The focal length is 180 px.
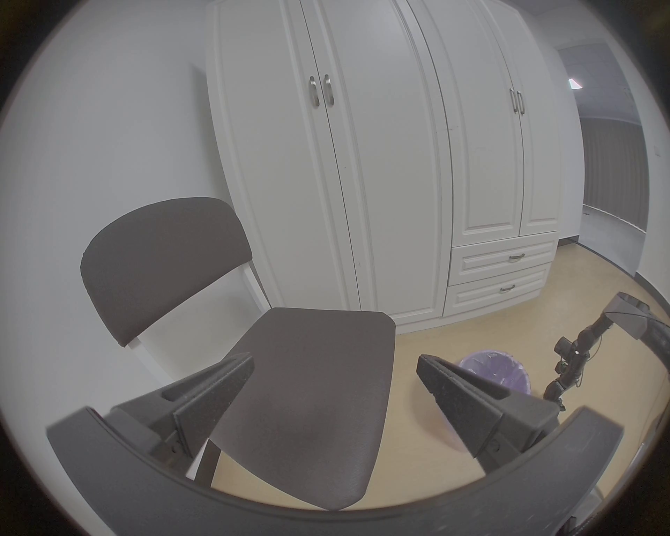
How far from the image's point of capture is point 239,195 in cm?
57.4

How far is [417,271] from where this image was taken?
70.1cm

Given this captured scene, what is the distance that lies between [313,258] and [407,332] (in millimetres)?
607

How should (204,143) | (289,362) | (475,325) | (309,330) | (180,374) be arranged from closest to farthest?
1. (289,362)
2. (309,330)
3. (180,374)
4. (204,143)
5. (475,325)

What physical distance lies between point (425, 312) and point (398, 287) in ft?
0.72

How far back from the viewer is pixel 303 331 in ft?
1.34

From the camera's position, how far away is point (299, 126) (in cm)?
47.9

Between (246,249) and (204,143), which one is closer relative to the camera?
(246,249)

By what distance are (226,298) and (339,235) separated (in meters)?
0.60

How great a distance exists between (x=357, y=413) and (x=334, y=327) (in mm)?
204

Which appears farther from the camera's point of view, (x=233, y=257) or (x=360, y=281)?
(x=360, y=281)

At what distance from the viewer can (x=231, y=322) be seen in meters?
0.78

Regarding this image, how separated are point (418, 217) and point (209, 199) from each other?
651 mm

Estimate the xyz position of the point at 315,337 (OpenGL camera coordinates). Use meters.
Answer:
(-0.042, -0.150, -0.386)

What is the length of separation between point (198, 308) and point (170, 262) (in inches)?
16.50

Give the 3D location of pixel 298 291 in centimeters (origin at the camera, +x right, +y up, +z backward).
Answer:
(-15.3, -9.5, -75.3)

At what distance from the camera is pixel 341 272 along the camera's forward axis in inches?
27.89

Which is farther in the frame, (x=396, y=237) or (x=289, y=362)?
(x=396, y=237)

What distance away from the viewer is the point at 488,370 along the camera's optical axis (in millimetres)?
403

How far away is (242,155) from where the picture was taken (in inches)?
20.36

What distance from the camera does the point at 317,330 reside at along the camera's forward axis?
0.41 metres

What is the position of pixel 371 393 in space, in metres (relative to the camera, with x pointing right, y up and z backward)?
(0.058, -0.198, -0.250)

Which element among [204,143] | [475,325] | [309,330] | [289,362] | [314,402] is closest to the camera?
[314,402]
